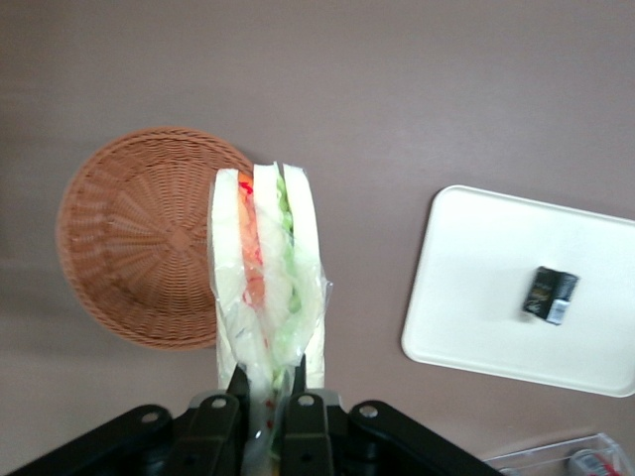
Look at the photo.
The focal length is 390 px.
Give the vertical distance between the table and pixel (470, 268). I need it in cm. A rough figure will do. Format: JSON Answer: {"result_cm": 0}
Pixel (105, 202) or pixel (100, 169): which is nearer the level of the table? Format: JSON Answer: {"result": "pixel (105, 202)"}
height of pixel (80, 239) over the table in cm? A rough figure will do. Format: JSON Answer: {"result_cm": 4}
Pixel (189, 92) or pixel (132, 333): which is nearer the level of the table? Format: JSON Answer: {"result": "pixel (189, 92)"}
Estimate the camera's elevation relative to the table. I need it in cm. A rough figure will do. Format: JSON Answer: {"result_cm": 55}
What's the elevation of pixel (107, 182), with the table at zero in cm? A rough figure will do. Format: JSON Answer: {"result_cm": 3}
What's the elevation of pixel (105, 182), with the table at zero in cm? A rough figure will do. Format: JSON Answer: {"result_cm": 3}
